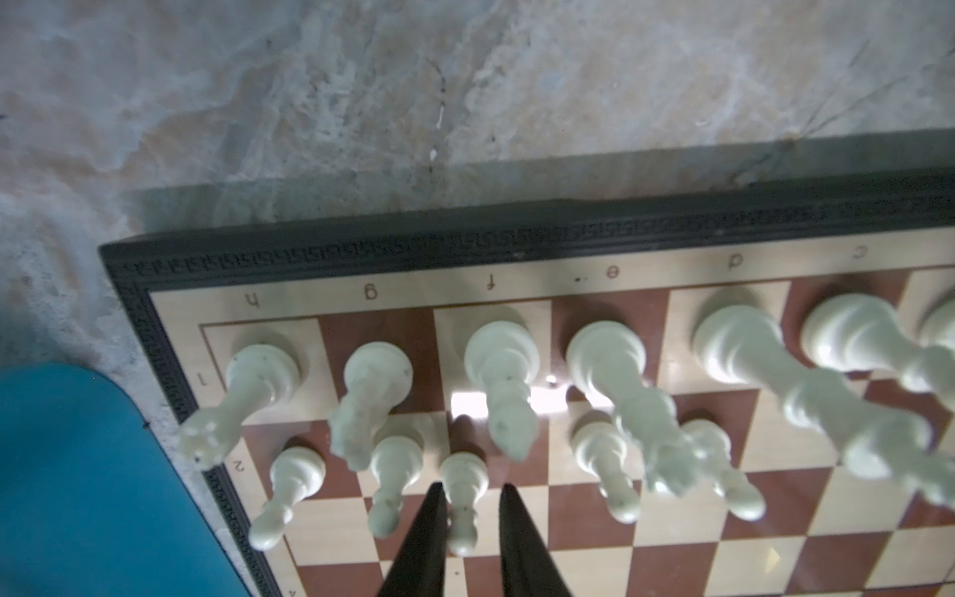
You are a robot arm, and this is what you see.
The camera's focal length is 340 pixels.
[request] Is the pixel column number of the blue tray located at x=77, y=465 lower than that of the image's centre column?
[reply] Yes.
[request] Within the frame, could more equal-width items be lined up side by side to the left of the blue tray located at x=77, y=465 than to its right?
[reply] No.
